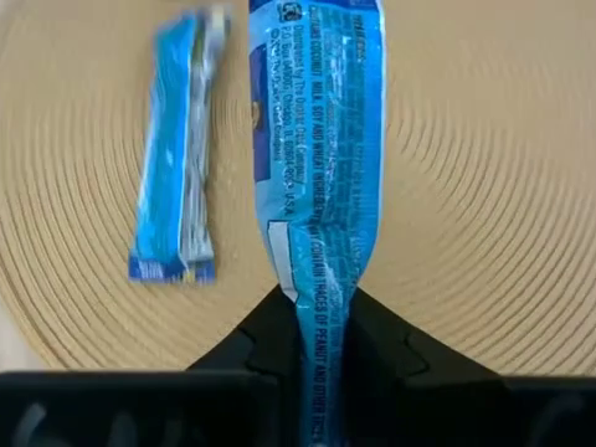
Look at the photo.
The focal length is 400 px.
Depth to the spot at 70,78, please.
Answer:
0.207 m
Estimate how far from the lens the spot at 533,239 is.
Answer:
0.224 m
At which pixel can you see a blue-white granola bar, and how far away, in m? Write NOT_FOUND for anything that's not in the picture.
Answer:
317,162, 0.087 m
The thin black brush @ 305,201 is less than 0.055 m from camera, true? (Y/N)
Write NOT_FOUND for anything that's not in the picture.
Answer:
NOT_FOUND
